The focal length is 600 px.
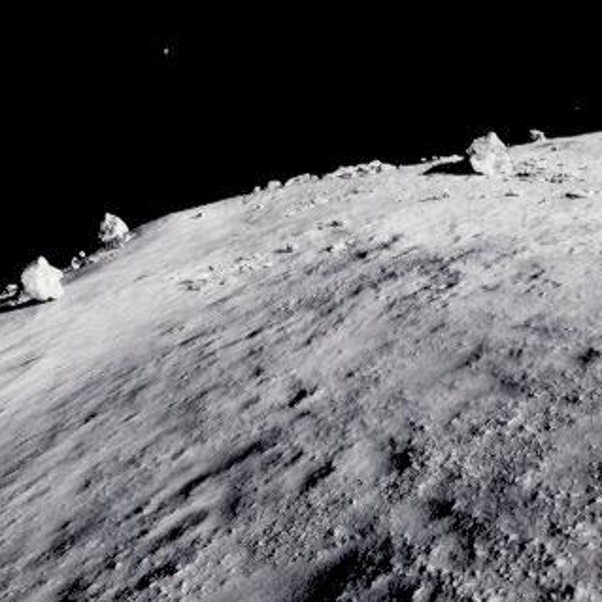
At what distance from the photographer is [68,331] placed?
86.7ft

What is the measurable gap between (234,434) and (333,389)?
1.94 m

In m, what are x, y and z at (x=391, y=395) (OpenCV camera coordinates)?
(1.38, 1.47, 9.68)

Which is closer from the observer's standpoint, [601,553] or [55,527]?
[601,553]

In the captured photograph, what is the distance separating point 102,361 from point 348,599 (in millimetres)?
16625

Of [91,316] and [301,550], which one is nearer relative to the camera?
[301,550]

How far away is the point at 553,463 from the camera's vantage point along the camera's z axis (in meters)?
6.14

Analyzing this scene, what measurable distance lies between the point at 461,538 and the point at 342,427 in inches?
148

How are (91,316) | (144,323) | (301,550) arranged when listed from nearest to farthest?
(301,550) → (144,323) → (91,316)

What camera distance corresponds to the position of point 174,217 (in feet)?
187

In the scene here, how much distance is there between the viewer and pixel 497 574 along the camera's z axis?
15.3 ft

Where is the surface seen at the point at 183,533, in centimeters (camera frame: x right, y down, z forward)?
(-143, 277, 724)

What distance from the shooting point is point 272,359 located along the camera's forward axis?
46.1 feet

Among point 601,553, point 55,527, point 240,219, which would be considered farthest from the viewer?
point 240,219

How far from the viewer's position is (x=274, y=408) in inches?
430

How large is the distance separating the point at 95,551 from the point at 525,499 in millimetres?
5136

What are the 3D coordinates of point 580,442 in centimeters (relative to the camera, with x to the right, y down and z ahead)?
(278, 142, 640)

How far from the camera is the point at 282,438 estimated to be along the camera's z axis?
9360 mm

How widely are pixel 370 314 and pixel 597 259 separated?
212 inches

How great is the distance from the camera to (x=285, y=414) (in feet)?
34.4

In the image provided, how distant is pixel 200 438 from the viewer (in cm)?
1058

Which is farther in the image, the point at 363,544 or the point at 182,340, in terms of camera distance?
the point at 182,340

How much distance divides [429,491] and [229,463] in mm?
3601
